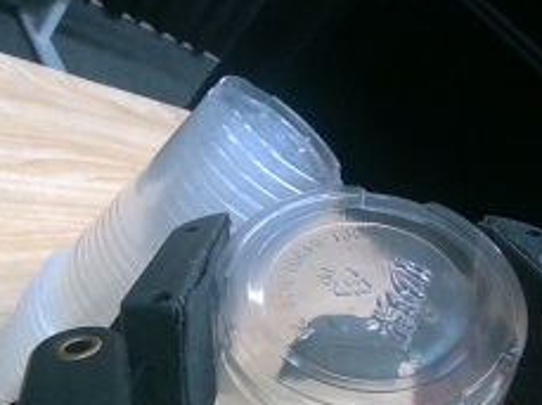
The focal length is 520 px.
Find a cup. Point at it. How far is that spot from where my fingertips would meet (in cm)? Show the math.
Where the fingertips would meet: at (351, 273), depth ~ 11.4 cm
Cup: at (372, 328), depth ~ 8.4 cm
Ahead = object depth - fingertip depth = 8.4 - 11.4 = -3.0 cm
Right of the fingertips ~ 0.1 cm
Down from the fingertips ~ 0.7 cm
Distance = sqrt(ahead**2 + right**2 + down**2) = sqrt((-3.0)**2 + 0.1**2 + 0.7**2) = 3.1 cm
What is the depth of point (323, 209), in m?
0.10
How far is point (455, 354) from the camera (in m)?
0.08
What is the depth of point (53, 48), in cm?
165.4
